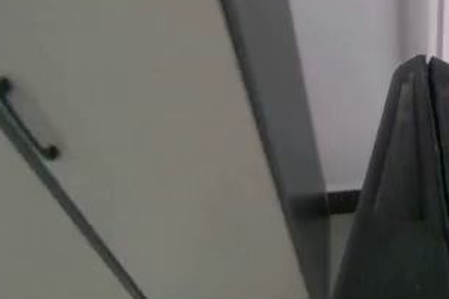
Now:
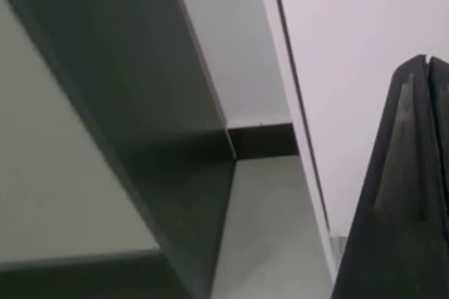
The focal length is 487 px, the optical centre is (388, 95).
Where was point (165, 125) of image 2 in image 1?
[309, 208]
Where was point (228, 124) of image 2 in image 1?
[327, 188]
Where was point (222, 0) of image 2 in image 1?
[339, 105]
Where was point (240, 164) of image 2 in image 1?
[332, 217]
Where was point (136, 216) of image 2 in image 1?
[300, 281]
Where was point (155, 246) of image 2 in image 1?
[306, 295]
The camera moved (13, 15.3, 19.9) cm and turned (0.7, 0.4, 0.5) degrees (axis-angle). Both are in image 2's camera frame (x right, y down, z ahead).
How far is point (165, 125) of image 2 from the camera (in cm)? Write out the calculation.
Match in image 1: (309, 208)
Lens distortion: small
Corrected for the turn = (309, 208) rotated by (-0.7, -0.4, -0.5) degrees = (306, 215)
Parallax in x = 306 - 165 = 141 px
Pixels from centre = 306 - 388 = -82 px
Depth = (focal length * move right - pixels from centre * move ahead) / parallax = (487 * 13 - (-82) * 19.9) / 141 = (6331 - (-1631.8)) / 141 = 7962.8 / 141 = 56.5 cm
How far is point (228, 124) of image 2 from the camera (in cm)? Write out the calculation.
Match in image 1: (327, 188)
Lens distortion: small
Corrected for the turn = (327, 188) rotated by (-0.7, -0.4, -0.5) degrees = (324, 195)
Parallax in x = 324 - 228 = 96 px
Pixels from centre = 324 - 388 = -64 px
Depth = (focal length * move right - pixels from centre * move ahead) / parallax = (487 * 13 - (-64) * 19.9) / 96 = (6331 - (-1273.6)) / 96 = 7604.6 / 96 = 79.2 cm
